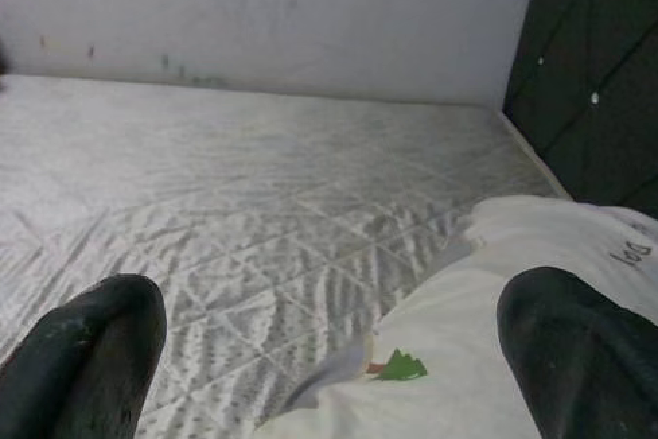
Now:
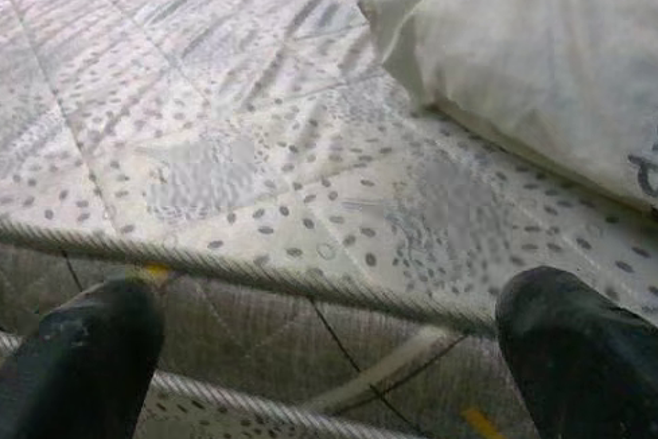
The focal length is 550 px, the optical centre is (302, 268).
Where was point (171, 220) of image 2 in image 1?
out of view
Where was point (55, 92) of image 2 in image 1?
out of view
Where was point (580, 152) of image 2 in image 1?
out of view
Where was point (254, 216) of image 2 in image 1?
out of view
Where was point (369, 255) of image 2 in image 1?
out of view
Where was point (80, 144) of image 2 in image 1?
out of view
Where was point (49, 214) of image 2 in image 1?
out of view
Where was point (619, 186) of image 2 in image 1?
out of view
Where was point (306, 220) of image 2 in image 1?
out of view
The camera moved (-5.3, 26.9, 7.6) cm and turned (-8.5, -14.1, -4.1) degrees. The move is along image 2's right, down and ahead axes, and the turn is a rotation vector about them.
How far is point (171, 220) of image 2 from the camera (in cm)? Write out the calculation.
Match in image 1: out of view, so can't triangulate
Depth by eye ≈ 30.9 cm
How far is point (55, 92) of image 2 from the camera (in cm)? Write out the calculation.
Match in image 1: out of view, so can't triangulate
Depth by eye ≈ 43.6 cm
